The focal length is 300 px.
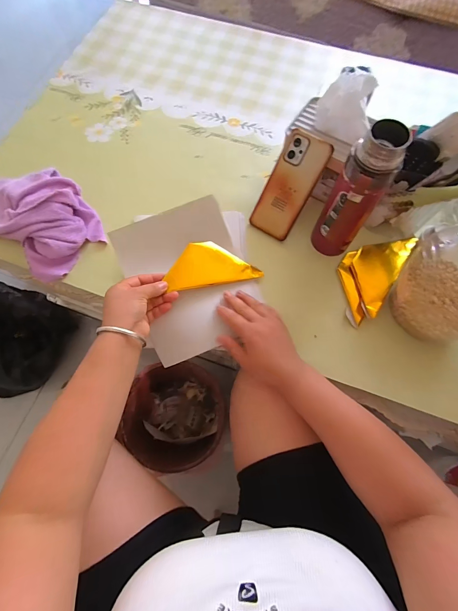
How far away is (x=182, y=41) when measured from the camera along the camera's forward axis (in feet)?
2.352

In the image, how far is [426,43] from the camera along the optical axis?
946 mm

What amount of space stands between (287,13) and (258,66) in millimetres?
559

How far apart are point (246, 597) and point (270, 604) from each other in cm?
2.1

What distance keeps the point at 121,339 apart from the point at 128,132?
47.7cm

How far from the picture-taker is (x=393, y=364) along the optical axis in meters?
0.477

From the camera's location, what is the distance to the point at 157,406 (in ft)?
2.305

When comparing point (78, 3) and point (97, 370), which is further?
point (78, 3)

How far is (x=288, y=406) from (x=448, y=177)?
1.357 ft

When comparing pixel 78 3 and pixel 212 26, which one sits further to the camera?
pixel 78 3

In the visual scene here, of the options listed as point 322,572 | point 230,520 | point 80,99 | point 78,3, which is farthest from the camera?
point 78,3

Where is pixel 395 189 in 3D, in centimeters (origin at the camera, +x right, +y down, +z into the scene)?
(27.8, -19.4, 50.0)

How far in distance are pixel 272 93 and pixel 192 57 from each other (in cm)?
21.7

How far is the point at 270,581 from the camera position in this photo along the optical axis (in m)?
0.265

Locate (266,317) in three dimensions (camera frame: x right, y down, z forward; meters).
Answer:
(0.054, 0.017, 0.432)

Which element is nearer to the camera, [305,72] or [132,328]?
[132,328]

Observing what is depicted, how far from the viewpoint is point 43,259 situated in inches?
19.55

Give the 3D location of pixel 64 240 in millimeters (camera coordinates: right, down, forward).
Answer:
(-275, -109, 499)

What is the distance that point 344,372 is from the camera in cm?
45.8

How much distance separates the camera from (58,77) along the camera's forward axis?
67.8cm

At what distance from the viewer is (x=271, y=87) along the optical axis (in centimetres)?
66.5

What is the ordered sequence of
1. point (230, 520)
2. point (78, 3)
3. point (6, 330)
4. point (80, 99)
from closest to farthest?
point (230, 520), point (80, 99), point (6, 330), point (78, 3)

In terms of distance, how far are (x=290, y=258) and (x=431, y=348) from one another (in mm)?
268
